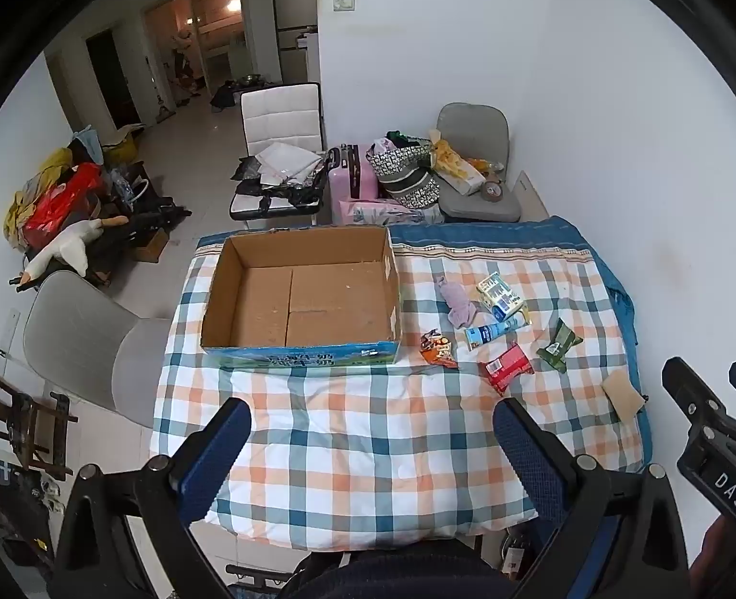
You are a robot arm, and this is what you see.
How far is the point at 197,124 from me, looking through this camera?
274.0 centimeters
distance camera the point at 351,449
44.4 centimeters
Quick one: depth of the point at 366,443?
45.2 centimeters
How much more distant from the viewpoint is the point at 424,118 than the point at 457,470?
81.5 centimeters
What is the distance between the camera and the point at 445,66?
99.3 centimeters
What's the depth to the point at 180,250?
163.3 centimeters
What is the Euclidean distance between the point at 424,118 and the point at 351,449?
144.1 centimeters
